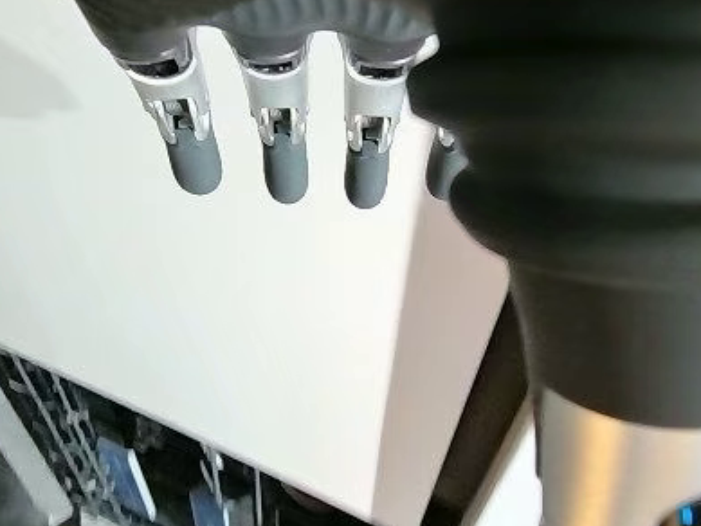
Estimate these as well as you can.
Given pixel [615, 514] and pixel [285, 51], the farther one from the lens is pixel [285, 51].
The photo places pixel [379, 166] at a depth of 175mm.
Taking depth into account, pixel [582, 463] and pixel [464, 191] are 36mm apart.
The camera depth at pixel [582, 463] is 67mm.
In camera coordinates, pixel [464, 191] has a depth of 64mm.
